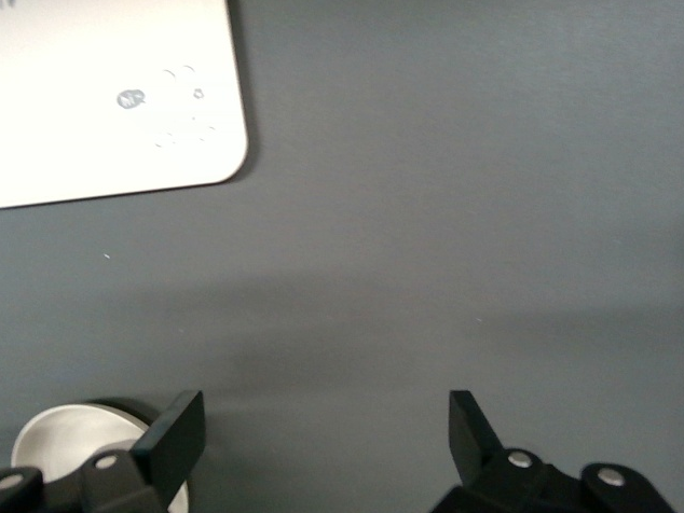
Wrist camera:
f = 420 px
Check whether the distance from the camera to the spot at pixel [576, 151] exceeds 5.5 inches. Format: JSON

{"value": true}

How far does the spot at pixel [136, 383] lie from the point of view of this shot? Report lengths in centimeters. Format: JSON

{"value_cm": 43.3}

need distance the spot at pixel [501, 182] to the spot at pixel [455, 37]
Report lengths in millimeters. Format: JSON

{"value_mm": 118}

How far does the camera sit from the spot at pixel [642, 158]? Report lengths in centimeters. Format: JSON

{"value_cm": 31.7}

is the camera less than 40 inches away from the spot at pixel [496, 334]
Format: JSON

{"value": true}

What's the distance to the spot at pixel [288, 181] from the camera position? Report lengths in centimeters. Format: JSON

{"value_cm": 36.2}

